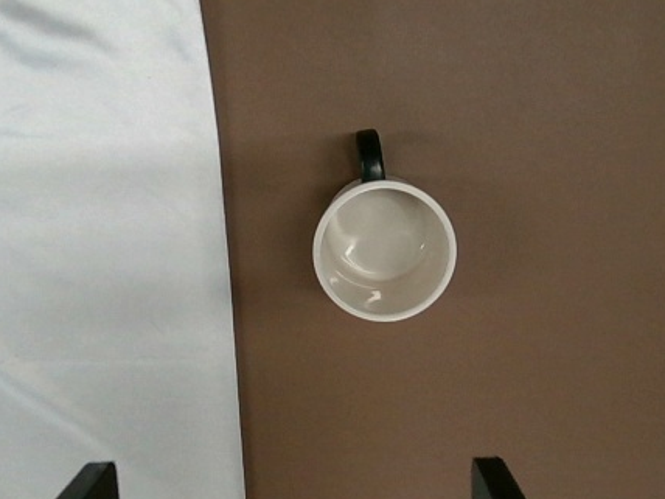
**how far ahead along the gripper direction is the mug at (384, 249)
Measure in cm. No need to be exact.**
The mug at (384, 249): 32 centimeters.

**Where do I need to move, side to side and up and down, to be pointing at the mug at (384, 249)? Measure in cm. No need to be exact.**
Go 5 centimeters right and 2 centimeters up.

